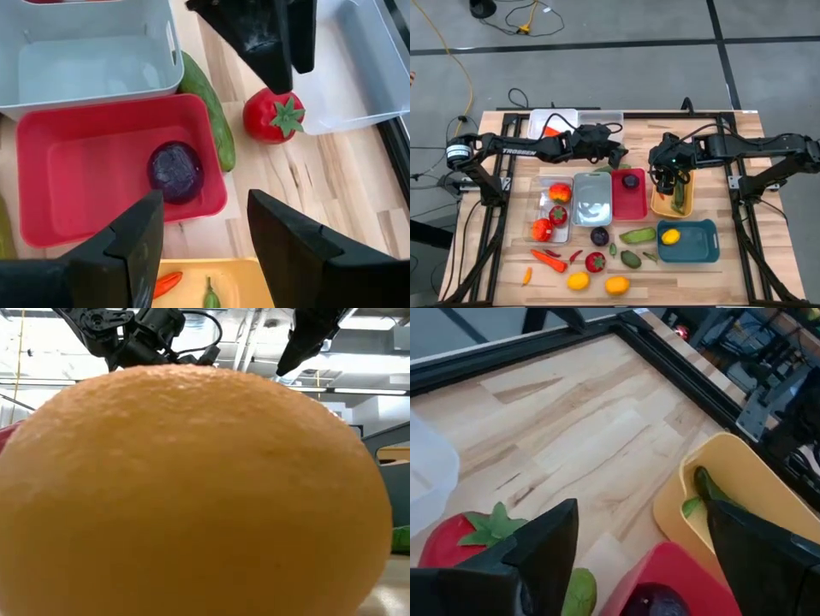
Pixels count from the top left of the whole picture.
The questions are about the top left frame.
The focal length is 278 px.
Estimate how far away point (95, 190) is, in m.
0.314
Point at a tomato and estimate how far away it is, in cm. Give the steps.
Location: (270, 113)
Opposite edges: (242, 113), (302, 119)
Apparent span = √((302 - 242)² + (119 - 113)²) = 60 px
Real span ≈ 6.6 cm
Depth = focal length × real span / apparent span = 278 × 6.6 / 60 = 30.6 cm
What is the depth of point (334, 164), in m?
0.364
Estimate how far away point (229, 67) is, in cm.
38.5
